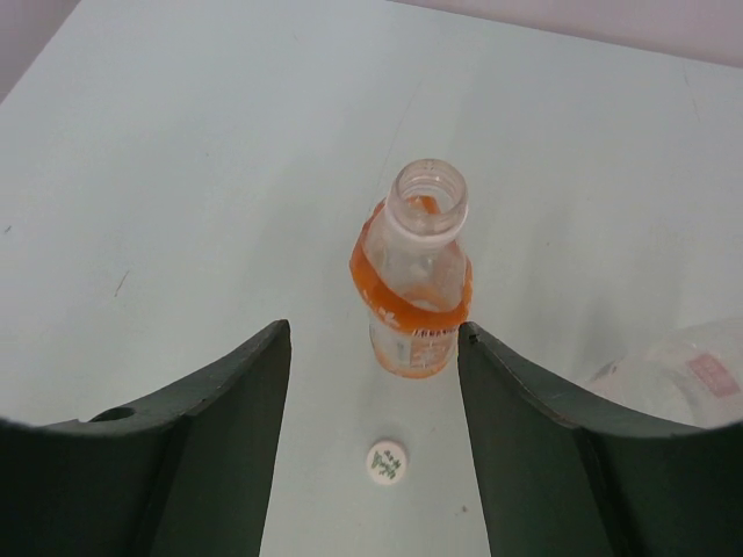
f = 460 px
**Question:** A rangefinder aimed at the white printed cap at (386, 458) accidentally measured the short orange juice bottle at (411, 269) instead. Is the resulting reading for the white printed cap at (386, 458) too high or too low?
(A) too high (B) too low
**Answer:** B

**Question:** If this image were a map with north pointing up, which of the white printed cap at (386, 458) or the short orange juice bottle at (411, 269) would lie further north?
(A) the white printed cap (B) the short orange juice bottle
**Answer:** B

